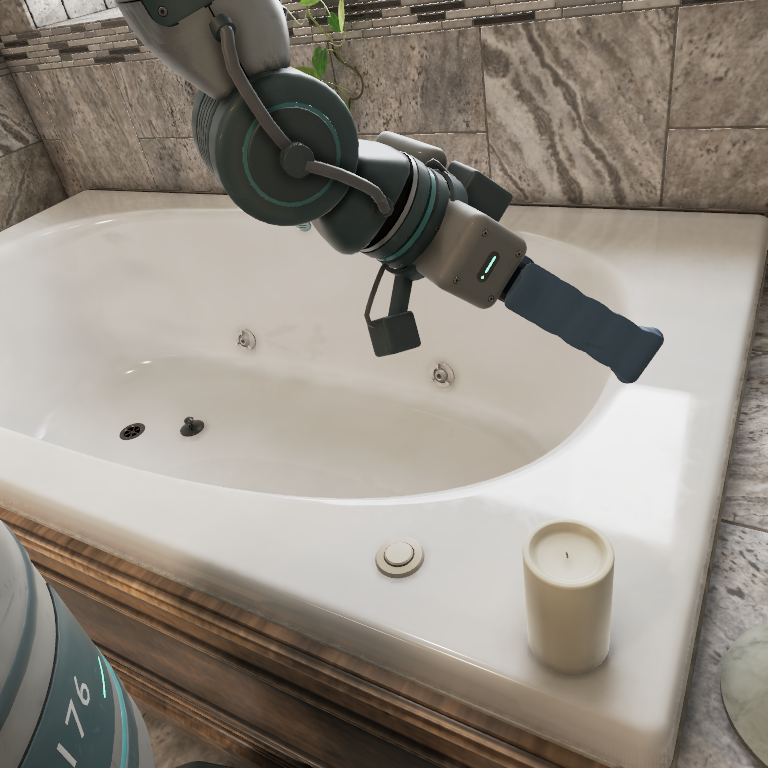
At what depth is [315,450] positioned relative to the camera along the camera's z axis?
1.52 m

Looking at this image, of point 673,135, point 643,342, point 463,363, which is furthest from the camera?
point 463,363

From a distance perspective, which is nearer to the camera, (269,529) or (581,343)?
(581,343)

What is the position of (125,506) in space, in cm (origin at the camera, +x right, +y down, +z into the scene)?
(-31.6, 15.0, 80.3)

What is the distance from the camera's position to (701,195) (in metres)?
1.18

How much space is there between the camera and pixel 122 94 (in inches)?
67.24

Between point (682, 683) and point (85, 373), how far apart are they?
1.72 metres

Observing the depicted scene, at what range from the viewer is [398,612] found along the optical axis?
0.62 meters

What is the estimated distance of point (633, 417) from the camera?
779 millimetres

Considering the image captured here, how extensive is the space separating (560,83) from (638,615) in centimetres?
96.7

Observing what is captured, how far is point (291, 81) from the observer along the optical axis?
0.996ft

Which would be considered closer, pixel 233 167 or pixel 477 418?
pixel 233 167

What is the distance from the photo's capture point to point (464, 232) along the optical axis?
1.191 feet

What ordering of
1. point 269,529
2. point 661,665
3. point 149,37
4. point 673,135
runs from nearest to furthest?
point 149,37 → point 661,665 → point 269,529 → point 673,135

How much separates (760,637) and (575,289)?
40.2 cm

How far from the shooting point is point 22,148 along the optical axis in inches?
75.92

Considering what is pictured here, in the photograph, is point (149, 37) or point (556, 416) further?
point (556, 416)

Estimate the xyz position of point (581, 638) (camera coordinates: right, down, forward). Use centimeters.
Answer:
(15.4, 19.8, 51.1)

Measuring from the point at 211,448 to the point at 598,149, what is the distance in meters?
1.07

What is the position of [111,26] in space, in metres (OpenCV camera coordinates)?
(-0.662, -0.869, 1.593)

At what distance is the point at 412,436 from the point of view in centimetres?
150.1

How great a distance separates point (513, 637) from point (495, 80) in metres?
1.04

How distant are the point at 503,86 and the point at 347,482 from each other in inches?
33.45
